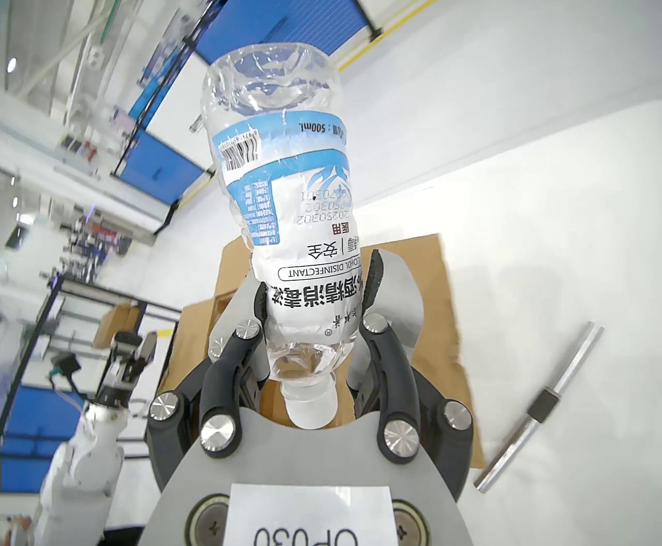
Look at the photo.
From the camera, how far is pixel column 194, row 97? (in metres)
2.812 m
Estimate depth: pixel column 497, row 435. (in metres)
0.273 m
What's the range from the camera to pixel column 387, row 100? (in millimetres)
1699 mm
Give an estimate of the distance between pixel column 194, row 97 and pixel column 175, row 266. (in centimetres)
208.0 cm
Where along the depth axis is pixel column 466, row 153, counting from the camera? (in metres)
1.148 m
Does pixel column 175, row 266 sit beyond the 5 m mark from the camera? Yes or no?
no
